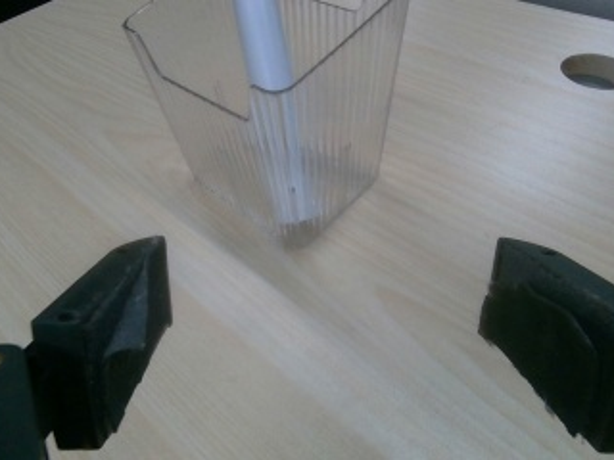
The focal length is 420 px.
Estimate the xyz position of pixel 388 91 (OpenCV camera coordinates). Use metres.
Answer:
(0.041, -0.071, 0.215)

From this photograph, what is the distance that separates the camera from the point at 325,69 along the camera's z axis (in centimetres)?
16.0

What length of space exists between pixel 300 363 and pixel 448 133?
0.19 meters

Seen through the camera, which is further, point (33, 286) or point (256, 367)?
point (33, 286)

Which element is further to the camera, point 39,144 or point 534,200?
point 39,144

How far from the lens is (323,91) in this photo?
0.17 metres

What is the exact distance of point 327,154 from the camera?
198 mm

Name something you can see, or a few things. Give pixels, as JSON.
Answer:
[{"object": "clear ribbed holder", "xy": [286, 123]}]

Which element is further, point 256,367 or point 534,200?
point 534,200

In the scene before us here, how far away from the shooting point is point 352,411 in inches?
7.29

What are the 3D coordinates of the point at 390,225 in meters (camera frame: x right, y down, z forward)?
(0.049, -0.003, 0.248)

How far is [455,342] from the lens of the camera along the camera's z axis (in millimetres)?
202

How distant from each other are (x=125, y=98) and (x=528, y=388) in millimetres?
347

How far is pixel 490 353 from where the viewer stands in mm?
198

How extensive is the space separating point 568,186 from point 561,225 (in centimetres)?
3.2

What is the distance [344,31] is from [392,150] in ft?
0.30

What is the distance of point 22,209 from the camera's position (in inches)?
10.68

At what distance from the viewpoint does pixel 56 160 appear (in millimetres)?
300
